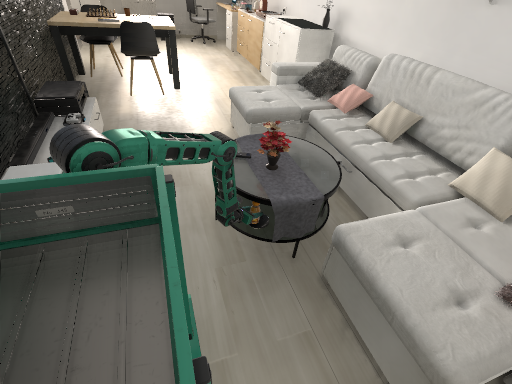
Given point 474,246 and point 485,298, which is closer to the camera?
point 485,298

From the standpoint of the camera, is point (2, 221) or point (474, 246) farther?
point (474, 246)

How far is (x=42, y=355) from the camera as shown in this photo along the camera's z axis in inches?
17.34

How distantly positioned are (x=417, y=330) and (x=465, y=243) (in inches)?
23.19

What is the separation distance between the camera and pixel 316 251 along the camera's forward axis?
1.750m

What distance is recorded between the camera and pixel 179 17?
626.8 cm

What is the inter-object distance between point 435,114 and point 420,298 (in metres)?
1.439

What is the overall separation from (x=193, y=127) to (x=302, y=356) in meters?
2.395

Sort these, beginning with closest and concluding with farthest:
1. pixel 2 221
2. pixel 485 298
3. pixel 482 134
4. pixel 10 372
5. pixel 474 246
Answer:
pixel 10 372 → pixel 2 221 → pixel 485 298 → pixel 474 246 → pixel 482 134

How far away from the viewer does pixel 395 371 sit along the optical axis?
1.111m

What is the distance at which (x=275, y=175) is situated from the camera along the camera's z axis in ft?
5.080

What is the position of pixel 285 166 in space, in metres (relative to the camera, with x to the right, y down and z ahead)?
(0.175, -0.151, 1.630)

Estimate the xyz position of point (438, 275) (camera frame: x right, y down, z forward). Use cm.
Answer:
(74.7, 34.2, 112.4)

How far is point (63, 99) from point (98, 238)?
213.0 cm

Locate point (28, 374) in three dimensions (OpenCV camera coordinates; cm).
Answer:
(-34.7, 27.8, 41.9)

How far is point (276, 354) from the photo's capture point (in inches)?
49.43

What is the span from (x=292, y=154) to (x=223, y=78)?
3.132 m

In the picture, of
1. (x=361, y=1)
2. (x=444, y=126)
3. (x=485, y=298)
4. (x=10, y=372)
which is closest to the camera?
(x=10, y=372)

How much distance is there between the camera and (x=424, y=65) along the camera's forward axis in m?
2.036

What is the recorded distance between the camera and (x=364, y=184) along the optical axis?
194.8 cm

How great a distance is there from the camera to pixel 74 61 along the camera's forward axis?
388.2cm

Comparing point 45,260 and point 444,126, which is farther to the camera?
point 444,126

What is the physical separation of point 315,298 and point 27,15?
340.5 centimetres
